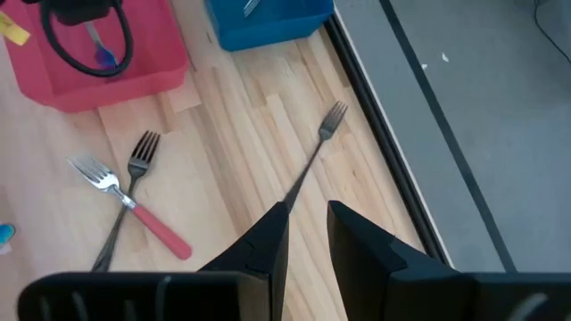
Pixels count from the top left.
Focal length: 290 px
Would you say the dark metal fork @ column 332, row 120 is left or right of the gripper? Reply in plain English.
It's right for the dark metal fork @ column 332, row 120.
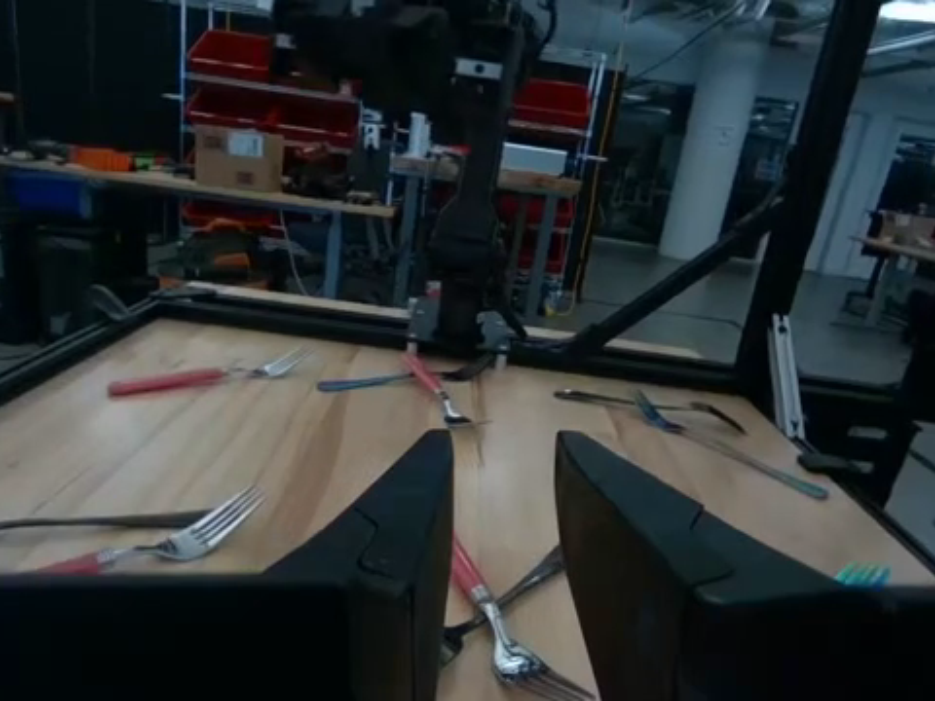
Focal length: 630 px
Would you say the red-handled fork @ column 523, row 670 is left or right of the gripper? Reply in plain English.
It's right for the red-handled fork @ column 523, row 670.
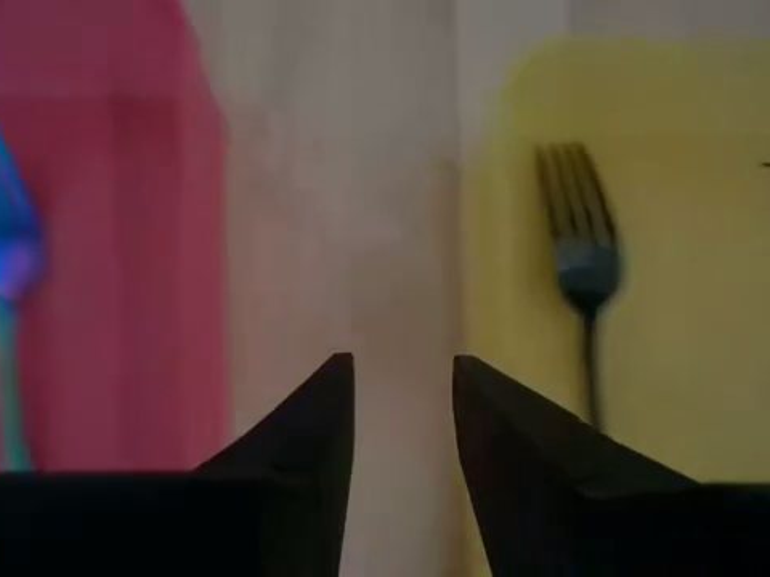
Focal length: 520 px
Would you say the blue-teal fork @ column 5, row 234 is left or right of the gripper? Reply in plain English.
It's left for the blue-teal fork @ column 5, row 234.
